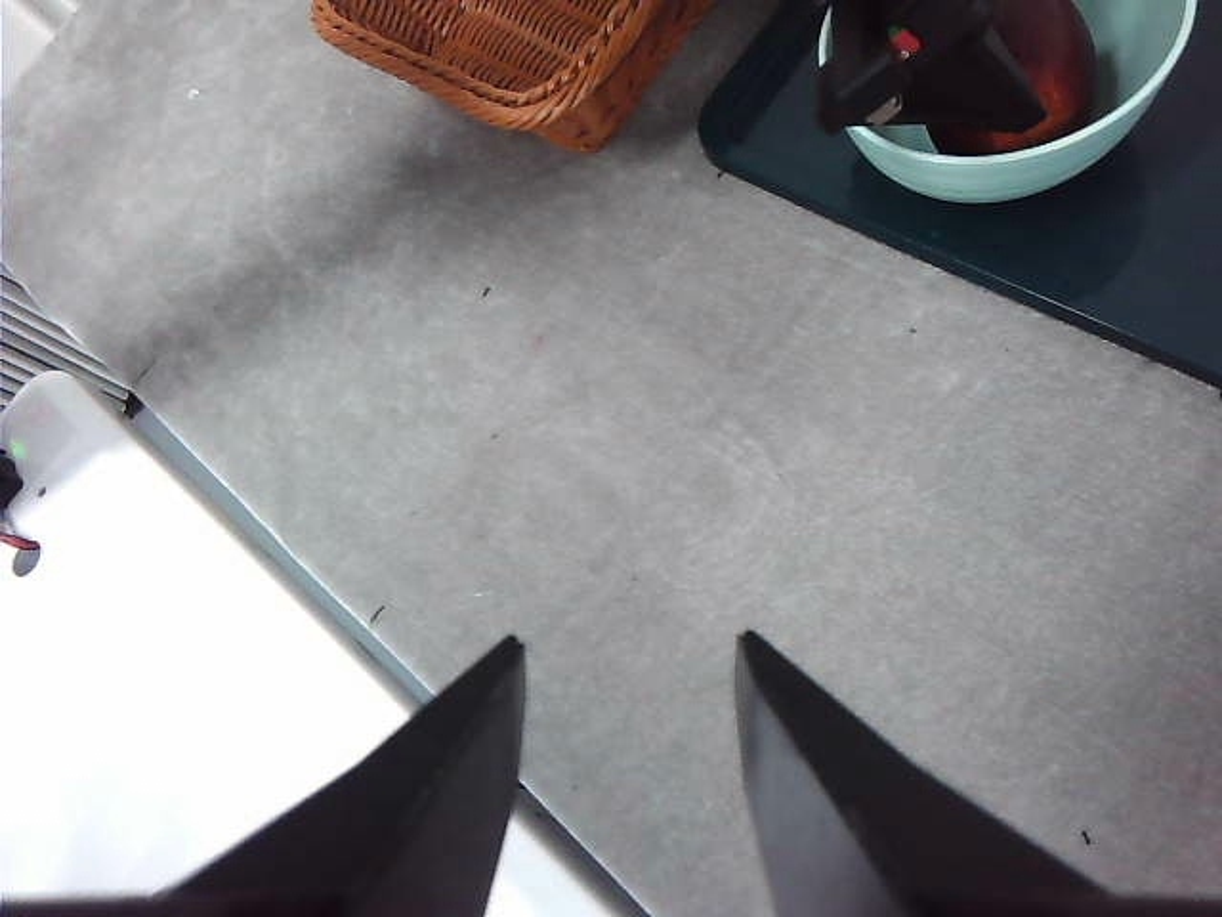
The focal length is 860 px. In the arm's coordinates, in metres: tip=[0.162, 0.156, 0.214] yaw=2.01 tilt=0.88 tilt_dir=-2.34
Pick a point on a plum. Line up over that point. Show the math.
Plum: pixel (1039, 67)
Going straight down, the gripper lands at: (849, 779)
Error right in the image ~ 0.094 m
Error up in the image ~ 0.220 m
Image right, in the arm's axes = (cos(yaw), sin(yaw)) = (cos(2.01), sin(2.01)) = (-0.425, 0.905)
Image up, in the arm's axes = (-sin(yaw), cos(yaw)) = (-0.905, -0.425)
Move = error right * image right + error up * image up = 0.094 * (-0.425, 0.905) + 0.220 * (-0.905, -0.425) = (-0.239, -0.008) m
Target = tip + move = (0.162, 0.156) + (-0.239, -0.008) = (-0.077, 0.148) m
Length of the move = sqrt((-0.239)**2 + (-0.008)**2) = 0.239 m
Lined up before the move (within 0.02 m)? 0.239 >= 0.02, so no
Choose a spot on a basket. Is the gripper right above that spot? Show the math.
Basket: pixel (514, 48)
Going straight down, the gripper lands at: (849, 779)
Error right in the image ~ -0.132 m
Error up in the image ~ 0.358 m
Image right, in the arm's axes = (cos(yaw), sin(yaw)) = (cos(2.01), sin(2.01)) = (-0.425, 0.905)
Image up, in the arm's axes = (-sin(yaw), cos(yaw)) = (-0.905, -0.425)
Move = error right * image right + error up * image up = -0.132 * (-0.425, 0.905) + 0.358 * (-0.905, -0.425) = (-0.268, -0.272) m
Target = tip + move = (0.162, 0.156) + (-0.268, -0.272) = (-0.106, -0.116) m
Length of the move = sqrt((-0.268)**2 + (-0.272)**2) = 0.382 m
Lined up (within 0.02 m)? 0.382 >= 0.02, so no
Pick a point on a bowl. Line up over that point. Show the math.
Bowl: pixel (1012, 163)
Going straight down, the gripper lands at: (849, 779)
Error right in the image ~ 0.080 m
Error up in the image ~ 0.182 m
Image right, in the arm's axes = (cos(yaw), sin(yaw)) = (cos(2.01), sin(2.01)) = (-0.425, 0.905)
Image up, in the arm's axes = (-sin(yaw), cos(yaw)) = (-0.905, -0.425)
Move = error right * image right + error up * image up = 0.080 * (-0.425, 0.905) + 0.182 * (-0.905, -0.425) = (-0.199, -0.005) m
Target = tip + move = (0.162, 0.156) + (-0.199, -0.005) = (-0.037, 0.151) m
Length of the move = sqrt((-0.199)**2 + (-0.005)**2) = 0.199 m
Lined up before the move (within 0.02 m)? 0.199 >= 0.02, so no
